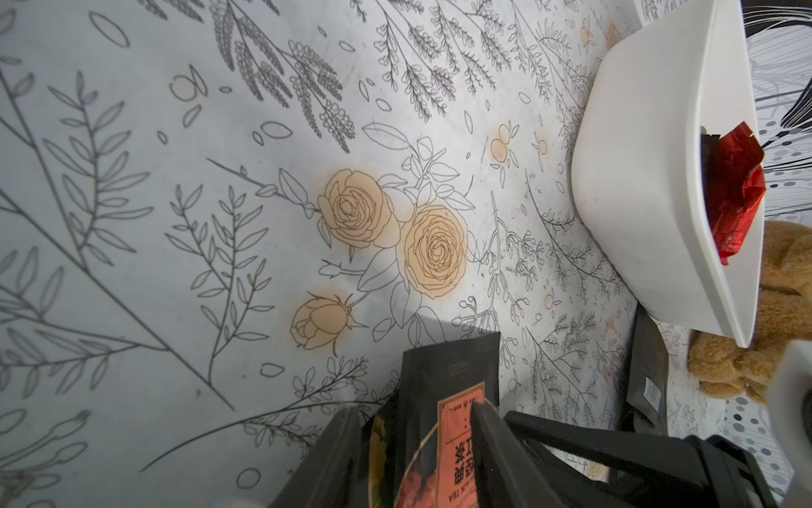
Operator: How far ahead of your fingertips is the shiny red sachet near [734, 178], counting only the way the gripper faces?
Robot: Looks like 14.9 cm.
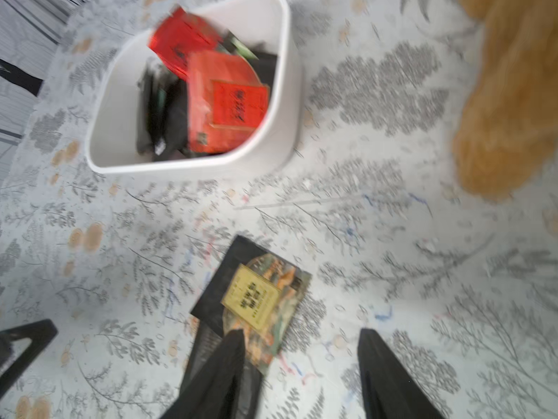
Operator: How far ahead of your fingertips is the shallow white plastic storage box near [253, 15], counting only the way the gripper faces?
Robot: Looks like 21.9 cm.
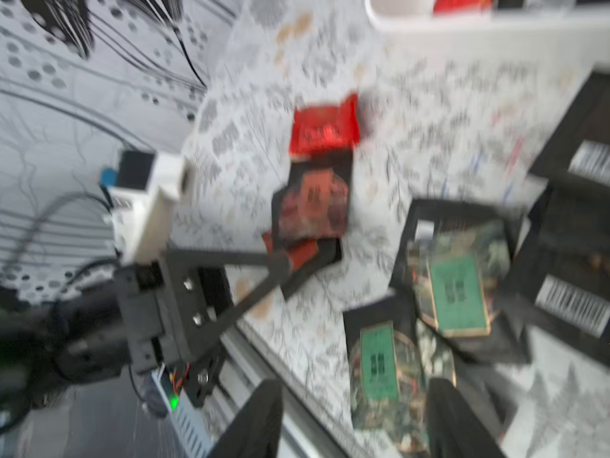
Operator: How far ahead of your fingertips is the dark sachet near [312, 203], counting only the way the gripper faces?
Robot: Looks like 24.3 cm.
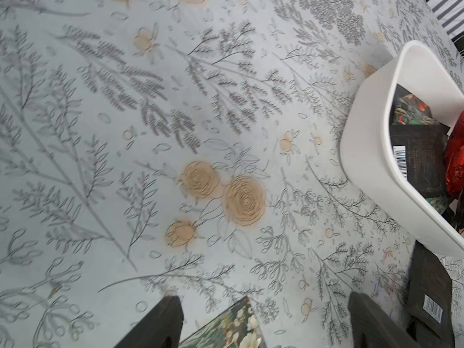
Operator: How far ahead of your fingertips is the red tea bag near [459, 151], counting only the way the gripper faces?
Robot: Looks like 17.5 cm.
